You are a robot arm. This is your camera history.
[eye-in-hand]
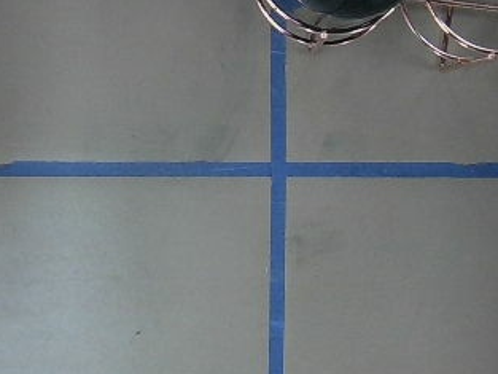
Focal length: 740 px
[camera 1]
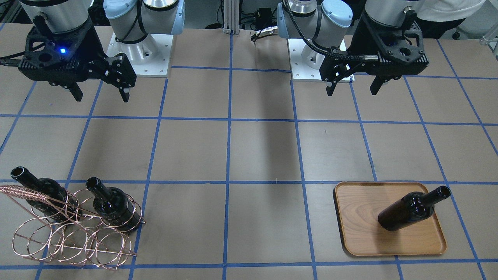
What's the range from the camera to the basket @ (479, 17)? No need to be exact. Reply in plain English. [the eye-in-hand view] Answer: The distance between the lens and the basket @ (479, 17) is 0.47 meters.
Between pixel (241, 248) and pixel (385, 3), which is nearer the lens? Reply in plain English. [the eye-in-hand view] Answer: Of pixel (241, 248) and pixel (385, 3), the one nearer the lens is pixel (385, 3).
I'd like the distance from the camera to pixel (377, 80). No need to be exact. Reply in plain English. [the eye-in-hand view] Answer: Pixel (377, 80) sits 0.48 meters from the camera.
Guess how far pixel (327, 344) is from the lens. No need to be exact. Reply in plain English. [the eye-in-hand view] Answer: The depth of pixel (327, 344) is 0.49 meters.
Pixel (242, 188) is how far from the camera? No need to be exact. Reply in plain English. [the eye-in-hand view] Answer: The camera sees pixel (242, 188) at a depth of 0.48 meters.
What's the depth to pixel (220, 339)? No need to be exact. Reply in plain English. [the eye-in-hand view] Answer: The z-distance from the camera to pixel (220, 339) is 0.49 meters.
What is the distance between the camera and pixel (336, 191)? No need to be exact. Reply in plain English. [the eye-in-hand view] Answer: In camera coordinates, pixel (336, 191) has a depth of 0.48 meters.
